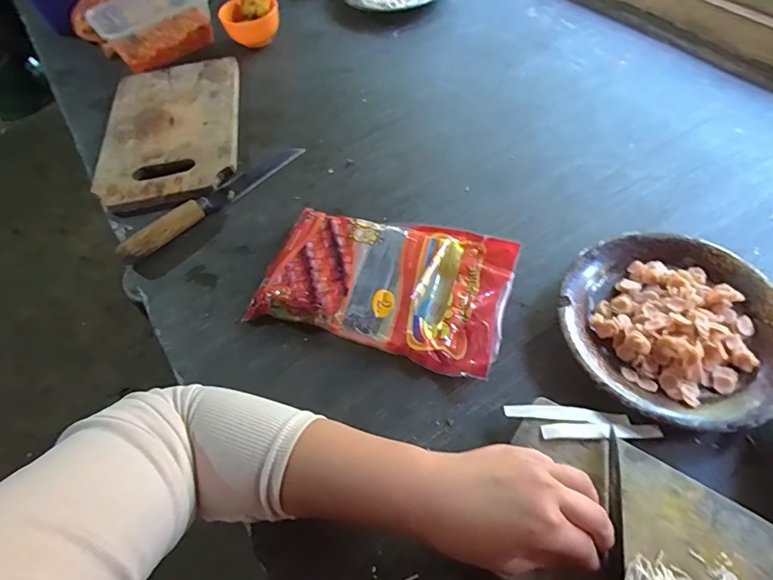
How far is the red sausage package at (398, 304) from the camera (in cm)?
44.6
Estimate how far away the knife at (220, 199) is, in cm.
53.5
